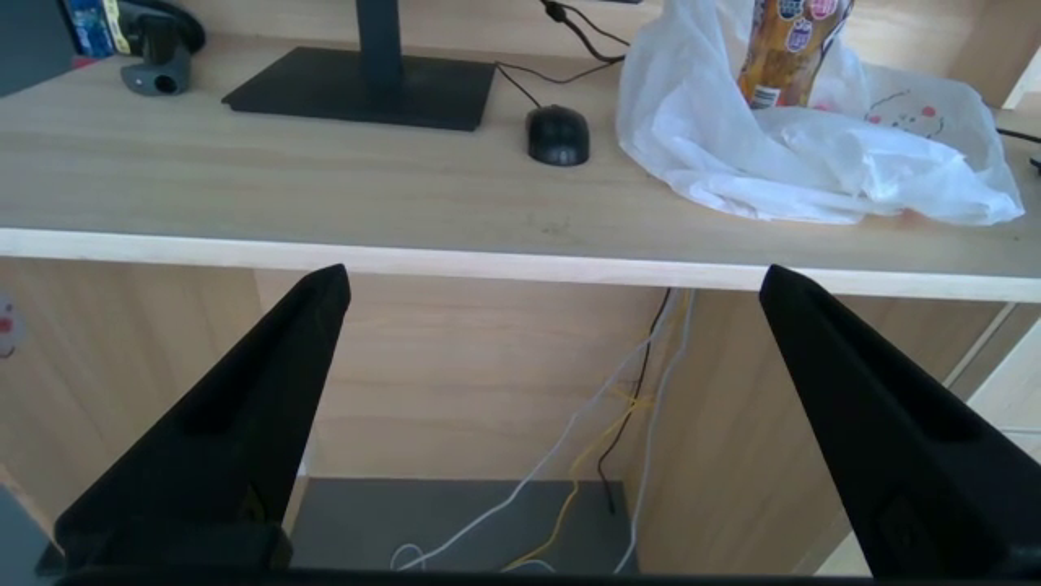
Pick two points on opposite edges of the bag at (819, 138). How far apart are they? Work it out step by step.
Real size ≈ 30.9 cm
Endpoints: (625, 61), (1015, 216)
Apparent size = √((1015 − 625)² + (216 − 61)²) = 420 px
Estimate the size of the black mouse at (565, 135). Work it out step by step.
Real size ≈ 4.9 cm
Endpoints: (527, 135), (589, 135)
Apparent size = 589 − 527 = 62 px
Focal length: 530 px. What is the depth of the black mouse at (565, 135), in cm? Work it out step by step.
Distance = focal length × real size ÷ apparent size = 530 × 4.9 ÷ 62 = 41.9 cm
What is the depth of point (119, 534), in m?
0.063
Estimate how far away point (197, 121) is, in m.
0.431
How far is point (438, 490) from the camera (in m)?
1.144
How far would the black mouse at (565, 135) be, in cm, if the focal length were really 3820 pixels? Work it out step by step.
Distance = focal length × real size ÷ apparent size = 3820 × 4.9 ÷ 62 = 301.9 cm
